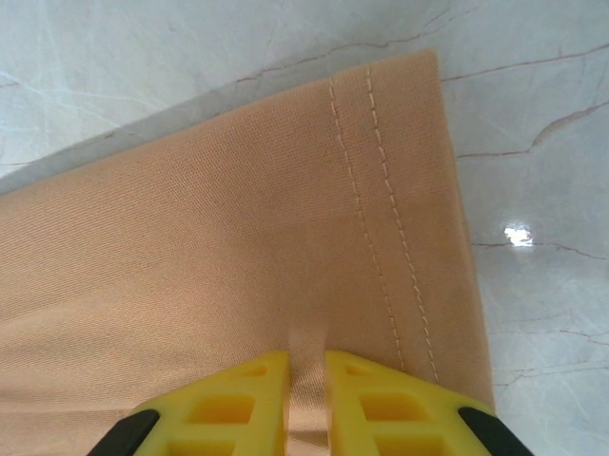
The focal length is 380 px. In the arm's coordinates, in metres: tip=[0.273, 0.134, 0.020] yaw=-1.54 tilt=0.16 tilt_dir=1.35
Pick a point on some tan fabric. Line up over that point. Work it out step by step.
Tan fabric: at (295, 222)
Spot straight below the gripper: (307, 361)
Error right in the picture ≈ -0.003 m
Error up in the picture ≈ 0.037 m
Picture right, in the arm's axes = (cos(yaw), sin(yaw)) = (cos(-1.54), sin(-1.54)) = (0.031, -1.000)
Picture up, in the arm's axes = (-sin(yaw), cos(yaw)) = (1.000, 0.031)
Move = error right × picture right + error up × picture up = -0.003 × (0.031, -1.000) + 0.037 × (1.000, 0.031) = (0.037, 0.004) m
Goal = tip + move = (0.273, 0.134) + (0.037, 0.004) = (0.310, 0.138) m
Distance to move = √(0.037² + 0.004²) = 0.037 m
Already lined up (within 0.02 m)? 0.037 ≥ 0.02, so no
